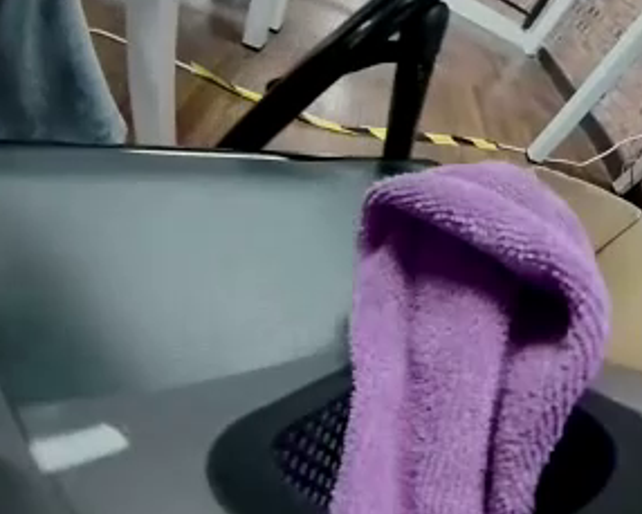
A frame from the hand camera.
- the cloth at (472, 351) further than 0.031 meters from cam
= yes
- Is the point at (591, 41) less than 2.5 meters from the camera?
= yes
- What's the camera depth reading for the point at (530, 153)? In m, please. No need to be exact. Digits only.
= 1.0
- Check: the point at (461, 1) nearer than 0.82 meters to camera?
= no
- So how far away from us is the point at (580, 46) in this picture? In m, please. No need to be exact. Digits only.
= 1.3
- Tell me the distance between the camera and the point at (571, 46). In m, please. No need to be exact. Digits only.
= 1.4
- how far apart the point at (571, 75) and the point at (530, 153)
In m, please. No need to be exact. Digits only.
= 1.1
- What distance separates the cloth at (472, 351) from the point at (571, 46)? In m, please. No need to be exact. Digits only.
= 2.3
